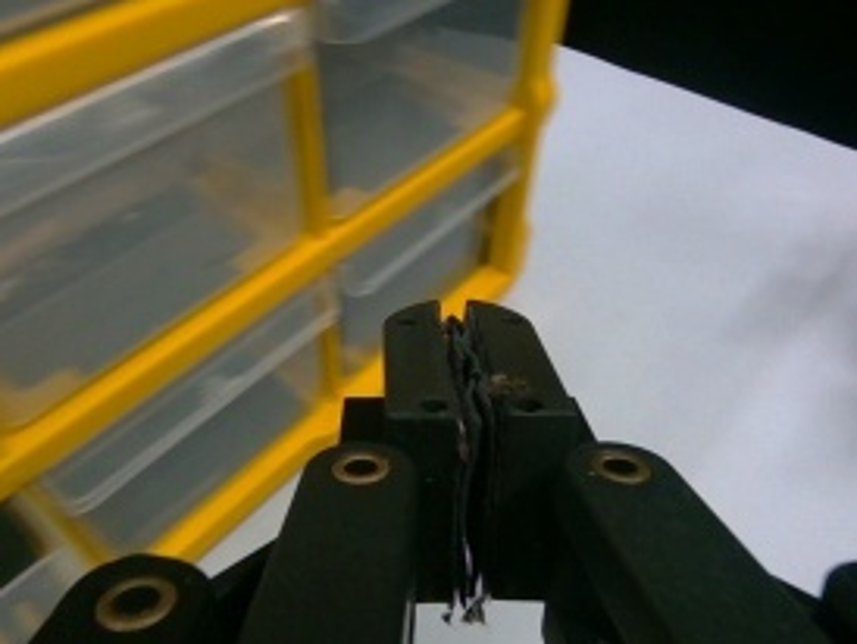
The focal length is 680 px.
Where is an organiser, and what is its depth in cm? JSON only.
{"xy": [126, 457], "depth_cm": 20.6}
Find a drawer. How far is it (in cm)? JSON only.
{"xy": [54, 239], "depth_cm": 16.2}
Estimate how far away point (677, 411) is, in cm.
33.4
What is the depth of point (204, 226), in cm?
19.8
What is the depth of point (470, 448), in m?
0.08
